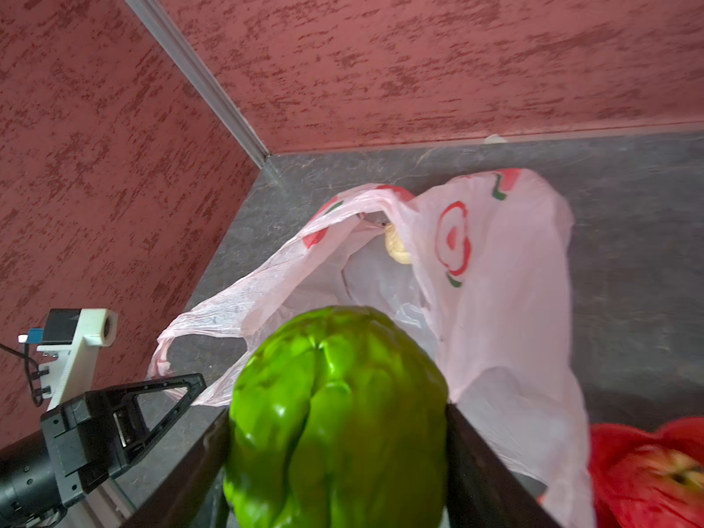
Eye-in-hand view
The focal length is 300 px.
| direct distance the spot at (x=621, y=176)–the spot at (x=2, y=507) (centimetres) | 70 |
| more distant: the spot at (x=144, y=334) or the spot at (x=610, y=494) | spot at (x=144, y=334) |
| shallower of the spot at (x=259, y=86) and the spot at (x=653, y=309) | spot at (x=653, y=309) |
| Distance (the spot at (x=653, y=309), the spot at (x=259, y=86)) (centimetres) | 72 |
